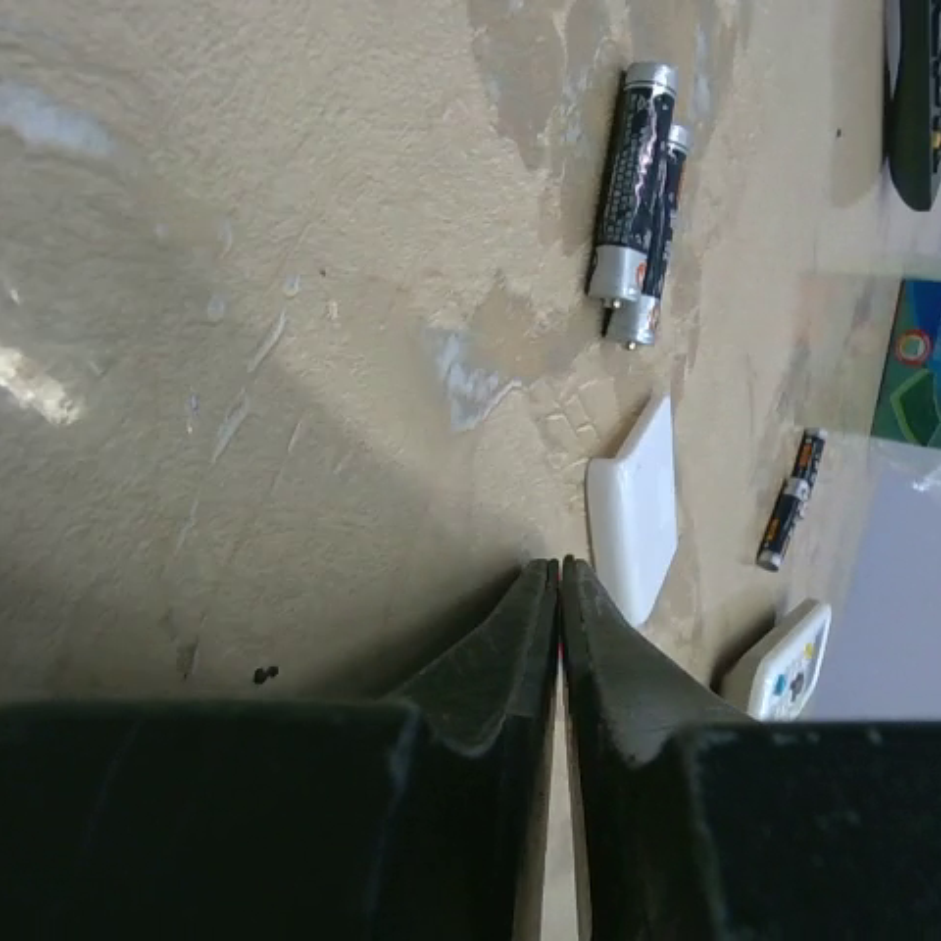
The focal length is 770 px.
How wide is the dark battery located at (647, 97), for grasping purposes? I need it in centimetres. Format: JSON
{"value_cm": 1.0}
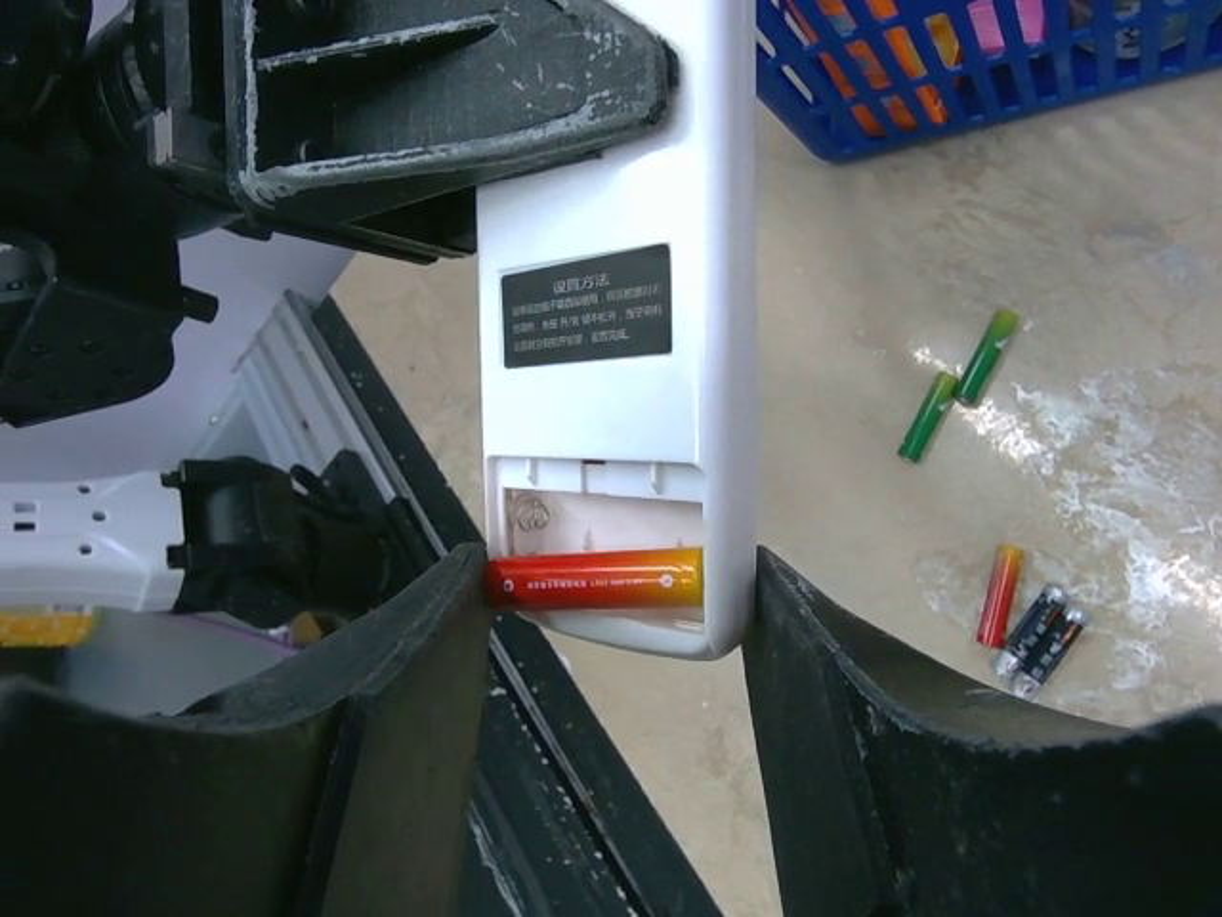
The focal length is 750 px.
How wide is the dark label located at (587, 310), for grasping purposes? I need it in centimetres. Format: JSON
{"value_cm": 1.7}
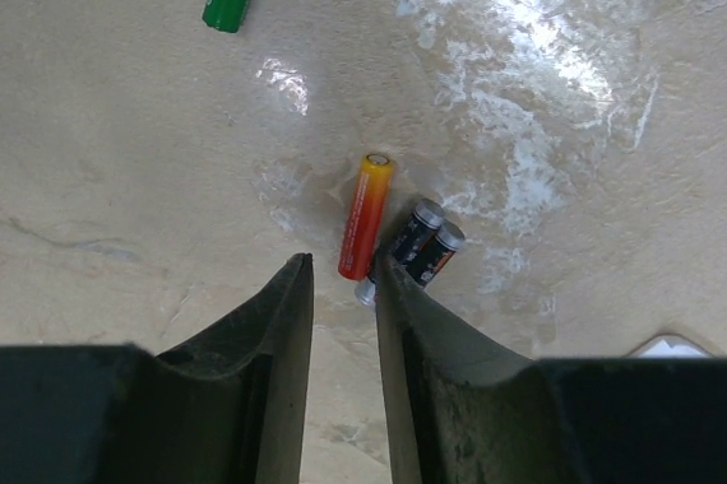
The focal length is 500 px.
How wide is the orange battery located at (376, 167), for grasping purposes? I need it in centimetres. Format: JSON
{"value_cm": 1.0}
